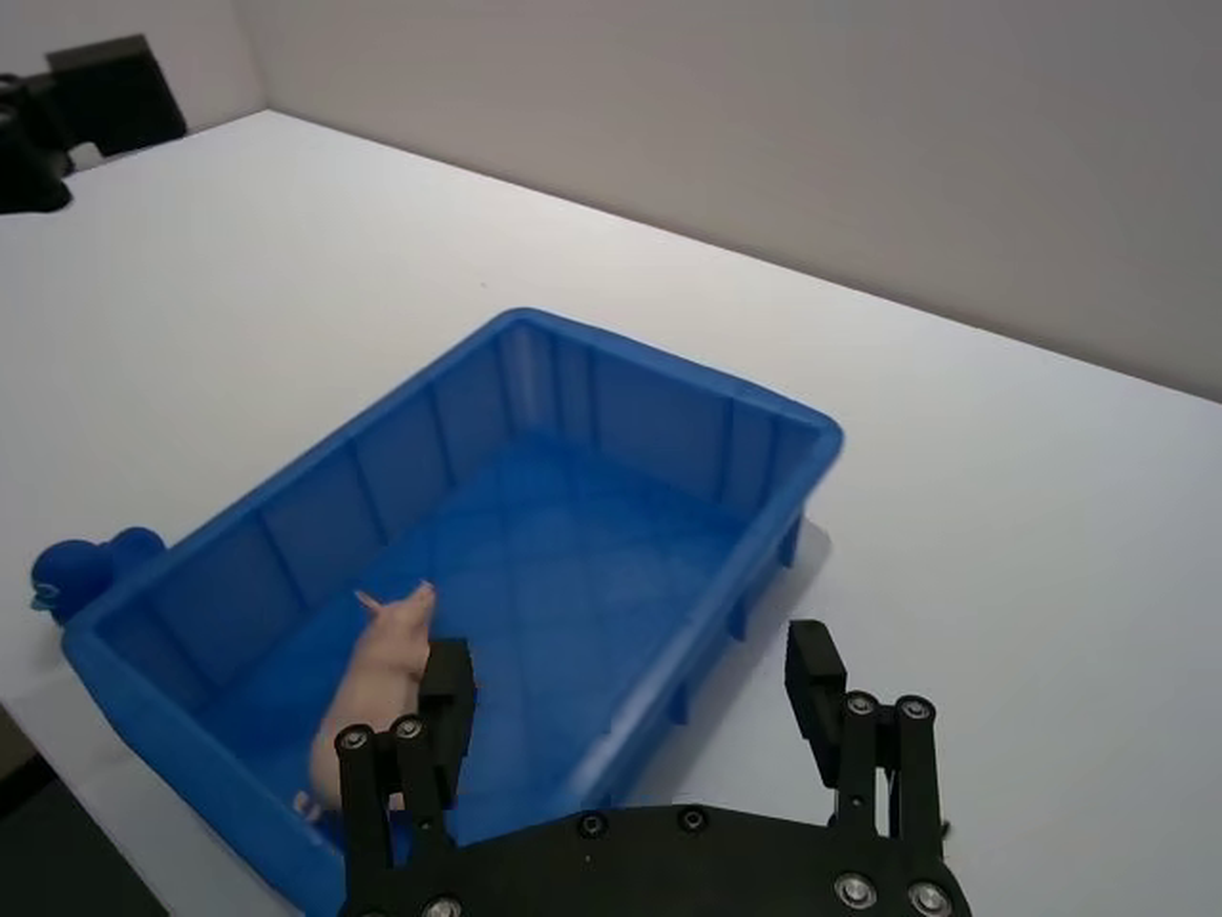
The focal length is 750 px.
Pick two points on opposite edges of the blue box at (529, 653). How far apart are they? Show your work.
Physical span ≈ 18.3 cm
Opposite edges: (360, 413), (627, 791)
Span in pixels = √((627 - 360)² + (791 - 413)²) = 463 px
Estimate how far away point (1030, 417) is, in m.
0.414
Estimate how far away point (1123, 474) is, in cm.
38.0
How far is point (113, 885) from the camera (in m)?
0.832
